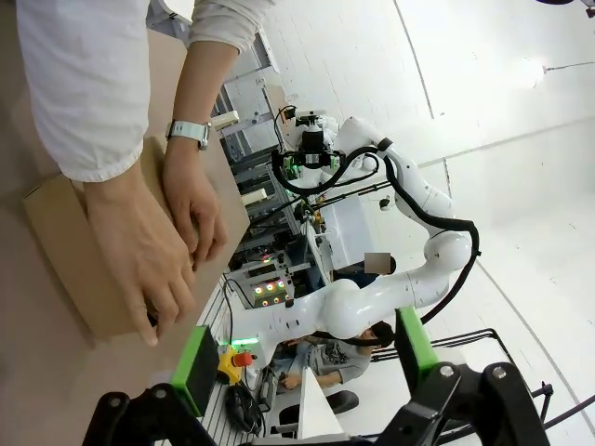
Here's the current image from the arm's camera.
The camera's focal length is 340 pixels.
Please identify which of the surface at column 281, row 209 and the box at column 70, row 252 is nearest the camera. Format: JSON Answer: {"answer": "box at column 70, row 252"}
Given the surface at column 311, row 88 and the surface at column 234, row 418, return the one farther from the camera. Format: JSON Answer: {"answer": "surface at column 311, row 88"}
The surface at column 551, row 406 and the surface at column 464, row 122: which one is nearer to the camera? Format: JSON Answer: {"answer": "surface at column 551, row 406"}
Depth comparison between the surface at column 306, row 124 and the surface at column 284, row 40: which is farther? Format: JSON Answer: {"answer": "surface at column 284, row 40"}
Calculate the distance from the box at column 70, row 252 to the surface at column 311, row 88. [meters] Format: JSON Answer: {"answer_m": 3.95}
